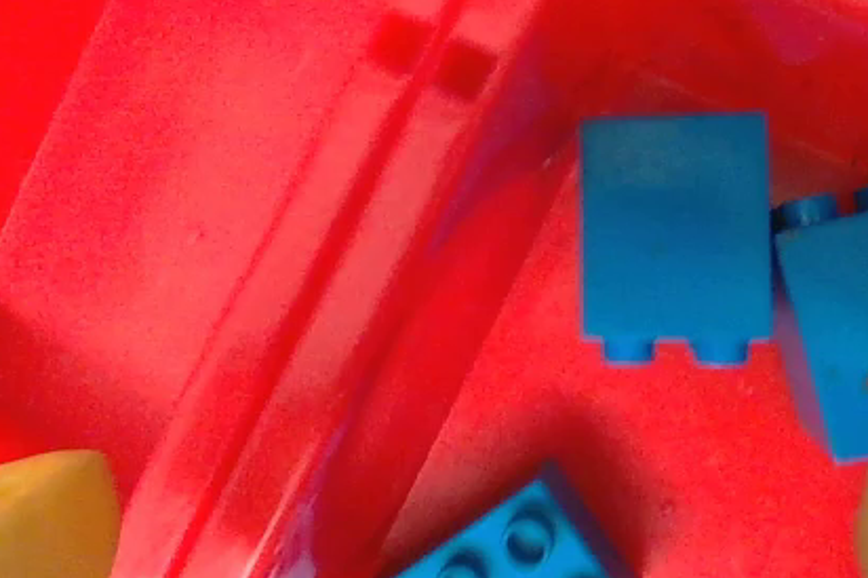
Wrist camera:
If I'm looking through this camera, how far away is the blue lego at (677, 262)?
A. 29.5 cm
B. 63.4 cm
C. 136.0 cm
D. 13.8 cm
D. 13.8 cm
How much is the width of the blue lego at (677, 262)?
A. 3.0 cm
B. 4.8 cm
A. 3.0 cm
